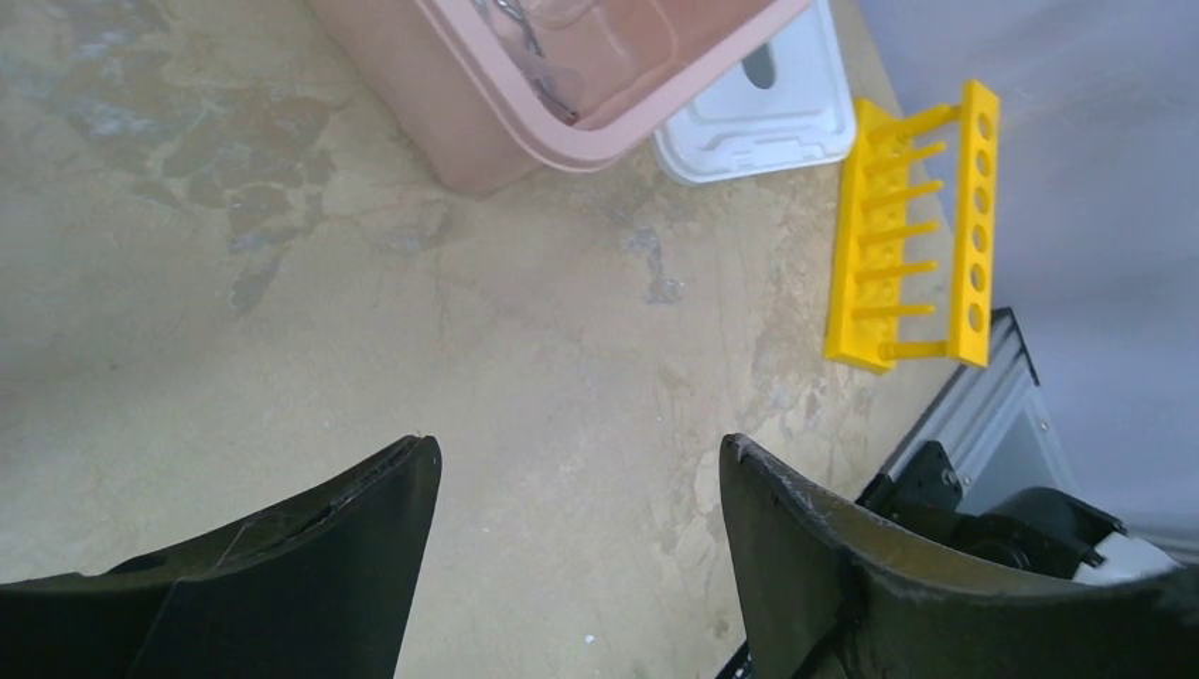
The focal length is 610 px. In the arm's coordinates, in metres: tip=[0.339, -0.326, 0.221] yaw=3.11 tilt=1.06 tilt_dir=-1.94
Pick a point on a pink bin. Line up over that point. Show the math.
Pink bin: pixel (635, 53)
Where the gripper would land: (395, 437)
Gap right in the image ~ 0.135 m
Gap up in the image ~ 0.253 m
Image right, in the arm's axes = (cos(yaw), sin(yaw)) = (cos(3.11), sin(3.11)) = (-1.000, 0.032)
Image up, in the arm's axes = (-sin(yaw), cos(yaw)) = (-0.032, -1.000)
Move = gap right * image right + gap up * image up = 0.135 * (-1.000, 0.032) + 0.253 * (-0.032, -1.000) = (-0.143, -0.249) m
Target = tip + move = (0.339, -0.326) + (-0.143, -0.249) = (0.196, -0.575) m
Distance to move = sqrt((-0.143)**2 + (-0.249)**2) = 0.287 m
Lined up before the move (within 0.02 m)? 0.287 >= 0.02, so no
